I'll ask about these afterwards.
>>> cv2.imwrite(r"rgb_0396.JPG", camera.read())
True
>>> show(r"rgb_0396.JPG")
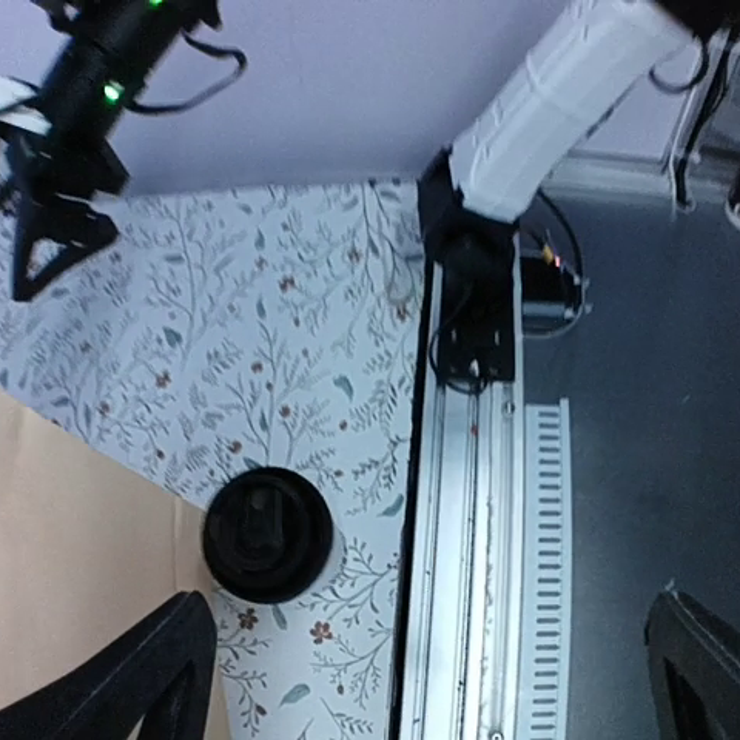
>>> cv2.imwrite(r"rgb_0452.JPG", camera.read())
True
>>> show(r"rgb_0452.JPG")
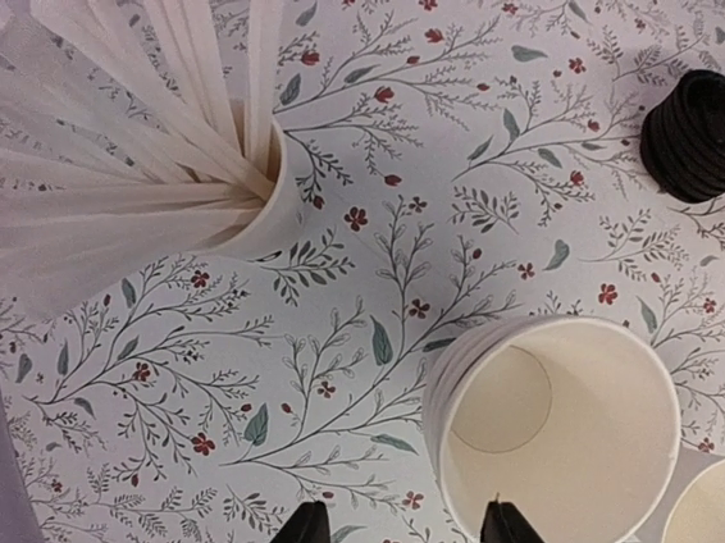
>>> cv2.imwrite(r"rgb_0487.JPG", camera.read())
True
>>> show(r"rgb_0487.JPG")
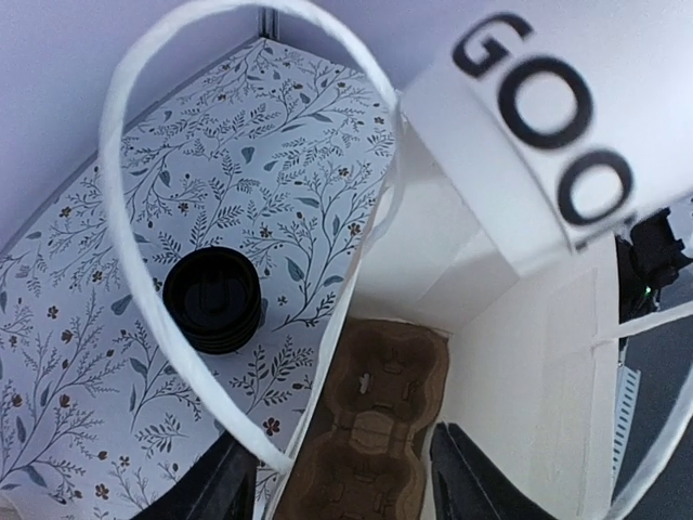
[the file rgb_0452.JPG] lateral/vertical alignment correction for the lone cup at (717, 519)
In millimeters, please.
Approximately 213 mm to the right and 143 mm down.
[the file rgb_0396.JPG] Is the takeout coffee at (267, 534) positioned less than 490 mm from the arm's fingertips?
Yes.
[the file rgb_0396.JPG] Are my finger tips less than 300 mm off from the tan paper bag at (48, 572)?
Yes.
